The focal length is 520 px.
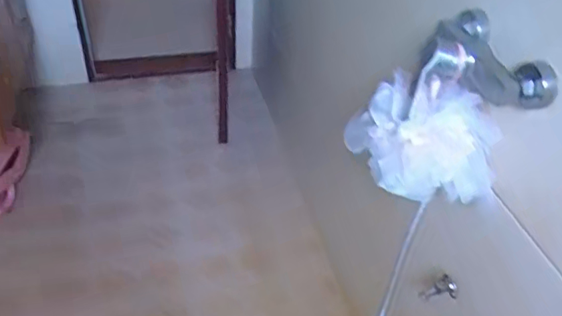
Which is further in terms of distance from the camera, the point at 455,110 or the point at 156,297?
the point at 156,297

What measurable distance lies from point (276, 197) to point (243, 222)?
143mm

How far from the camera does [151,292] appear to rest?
1.616m

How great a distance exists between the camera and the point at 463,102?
0.703 meters

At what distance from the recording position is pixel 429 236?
2.991 feet

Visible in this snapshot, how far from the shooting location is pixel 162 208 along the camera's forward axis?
1844mm

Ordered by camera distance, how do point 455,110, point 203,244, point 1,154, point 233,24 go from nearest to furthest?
point 455,110
point 1,154
point 203,244
point 233,24

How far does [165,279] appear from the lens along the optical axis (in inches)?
64.65

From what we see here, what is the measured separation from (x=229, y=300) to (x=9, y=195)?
75.4 centimetres

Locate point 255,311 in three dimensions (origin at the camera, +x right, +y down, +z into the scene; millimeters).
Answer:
(-78, 474, 1596)

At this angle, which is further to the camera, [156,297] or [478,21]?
[156,297]

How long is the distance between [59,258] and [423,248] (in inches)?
48.07

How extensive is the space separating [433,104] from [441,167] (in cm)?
8.7

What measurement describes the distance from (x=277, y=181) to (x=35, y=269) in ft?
2.684

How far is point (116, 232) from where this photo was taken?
1.763 metres

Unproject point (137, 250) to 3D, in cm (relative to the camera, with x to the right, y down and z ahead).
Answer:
(-47.8, 30.6, 171.9)

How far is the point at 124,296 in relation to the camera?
1.600m

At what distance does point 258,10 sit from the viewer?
7.756 feet

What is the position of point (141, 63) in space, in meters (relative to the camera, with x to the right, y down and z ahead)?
(-0.609, -0.410, 2.254)

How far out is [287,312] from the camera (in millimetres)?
1587

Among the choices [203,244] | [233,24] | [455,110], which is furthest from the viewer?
[233,24]

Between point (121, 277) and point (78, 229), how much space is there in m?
0.229
